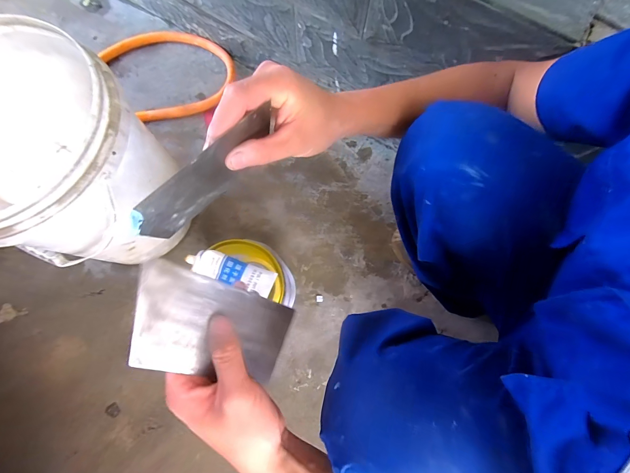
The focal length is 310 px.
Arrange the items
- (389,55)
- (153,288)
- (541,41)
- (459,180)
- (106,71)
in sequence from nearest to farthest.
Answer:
1. (153,288)
2. (459,180)
3. (541,41)
4. (106,71)
5. (389,55)

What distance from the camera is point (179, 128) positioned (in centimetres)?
75.5

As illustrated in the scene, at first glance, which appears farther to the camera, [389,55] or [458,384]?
[389,55]

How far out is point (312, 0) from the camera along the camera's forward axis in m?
0.514

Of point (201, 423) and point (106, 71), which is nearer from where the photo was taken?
point (201, 423)

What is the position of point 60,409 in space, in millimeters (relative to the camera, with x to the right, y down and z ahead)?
(-504, 342, 607)

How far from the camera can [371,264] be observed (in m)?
0.662

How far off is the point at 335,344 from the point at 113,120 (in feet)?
1.716

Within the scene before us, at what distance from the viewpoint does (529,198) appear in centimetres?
25.4

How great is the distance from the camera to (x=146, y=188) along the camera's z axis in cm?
49.5

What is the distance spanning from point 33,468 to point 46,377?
156mm

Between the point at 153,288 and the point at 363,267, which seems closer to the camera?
the point at 153,288

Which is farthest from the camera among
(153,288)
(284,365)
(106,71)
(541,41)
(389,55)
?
(284,365)

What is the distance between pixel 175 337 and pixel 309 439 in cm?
46.7

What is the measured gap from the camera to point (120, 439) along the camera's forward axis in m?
0.590

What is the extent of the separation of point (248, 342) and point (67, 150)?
617 millimetres

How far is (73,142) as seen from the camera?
618 millimetres

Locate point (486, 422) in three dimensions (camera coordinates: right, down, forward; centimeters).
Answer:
(12.2, 13.2, 21.7)

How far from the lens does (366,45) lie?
1.734 feet

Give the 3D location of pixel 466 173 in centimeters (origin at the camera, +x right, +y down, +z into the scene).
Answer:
(12.2, -5.0, 24.6)

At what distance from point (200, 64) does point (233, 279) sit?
64.3 cm

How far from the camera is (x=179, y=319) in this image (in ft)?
0.769

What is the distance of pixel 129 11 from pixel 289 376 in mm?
1030
